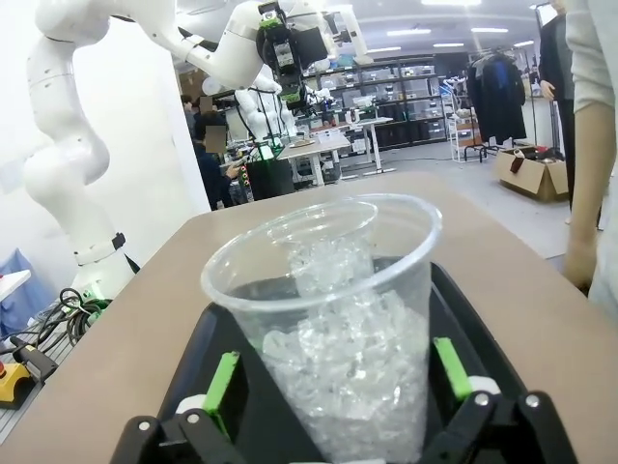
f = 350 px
Check the photo: how much farther is the spot at x=519, y=191 than the spot at x=18, y=183? Answer: Just about 1.22 meters.
Check the photo: how much farther is the spot at x=102, y=339 than the spot at x=63, y=376? Answer: Just about 0.07 meters.
Check the photo: how much farther is the spot at x=476, y=124 than the spot at x=50, y=242? Answer: Just about 2.32 meters.
What's the spatial distance between the spot at x=18, y=183 and the spot at x=50, y=242? Answer: 0.46 meters
